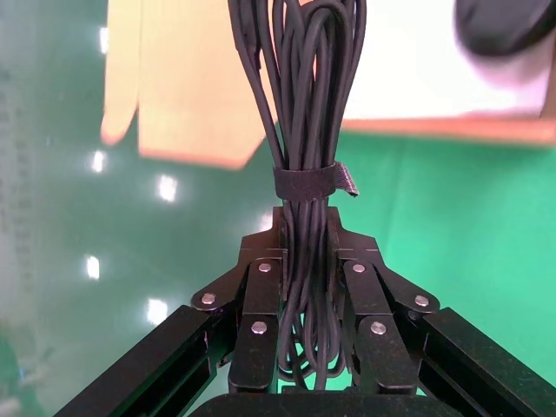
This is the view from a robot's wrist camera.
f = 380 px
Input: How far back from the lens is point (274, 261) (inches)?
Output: 5.0
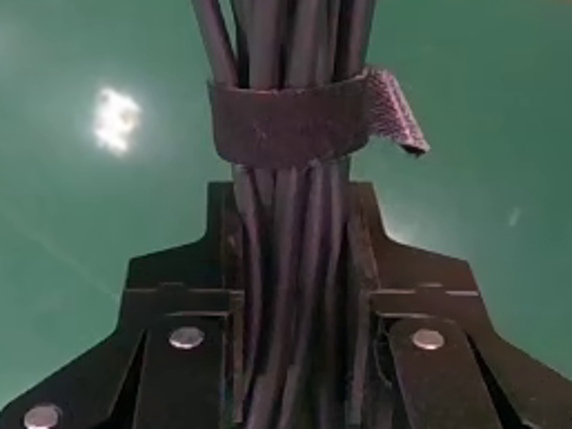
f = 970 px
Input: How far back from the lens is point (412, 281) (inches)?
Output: 5.6
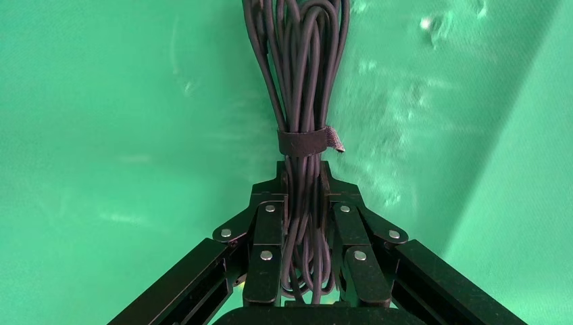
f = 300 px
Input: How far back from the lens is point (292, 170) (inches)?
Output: 5.7
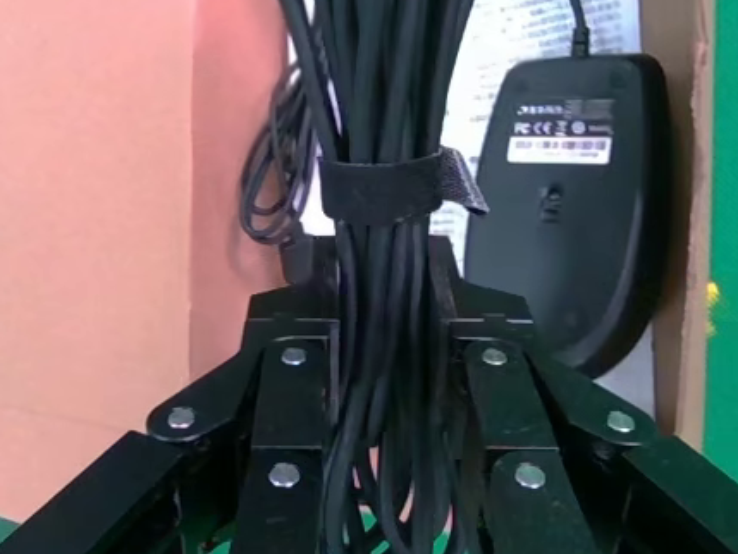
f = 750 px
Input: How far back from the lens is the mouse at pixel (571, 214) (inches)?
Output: 8.9
